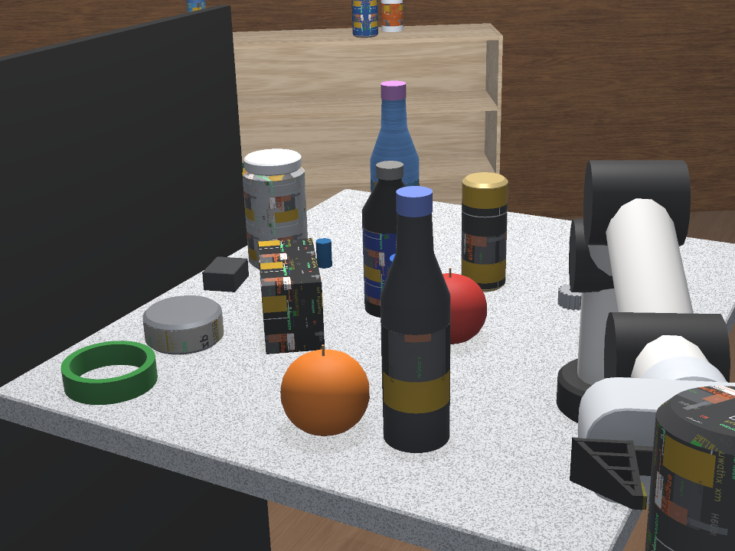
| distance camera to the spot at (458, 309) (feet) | 3.5 |
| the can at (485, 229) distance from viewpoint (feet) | 4.0 |
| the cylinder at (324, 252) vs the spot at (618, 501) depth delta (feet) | 2.6 |
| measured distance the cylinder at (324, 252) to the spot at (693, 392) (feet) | 2.8 |
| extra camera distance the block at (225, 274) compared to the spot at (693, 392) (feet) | 2.5 |
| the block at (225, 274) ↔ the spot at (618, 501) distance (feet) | 2.6 |
